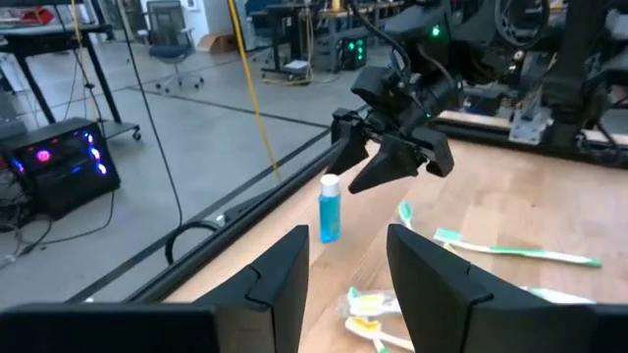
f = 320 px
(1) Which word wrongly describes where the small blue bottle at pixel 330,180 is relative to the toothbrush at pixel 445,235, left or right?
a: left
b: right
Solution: b: right
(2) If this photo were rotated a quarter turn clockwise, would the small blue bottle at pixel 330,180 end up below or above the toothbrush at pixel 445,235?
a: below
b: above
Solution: b: above
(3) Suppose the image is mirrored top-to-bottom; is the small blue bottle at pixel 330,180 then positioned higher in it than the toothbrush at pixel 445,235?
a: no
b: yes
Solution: a: no
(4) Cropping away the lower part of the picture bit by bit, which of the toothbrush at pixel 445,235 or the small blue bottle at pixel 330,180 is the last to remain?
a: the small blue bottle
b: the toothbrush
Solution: a: the small blue bottle
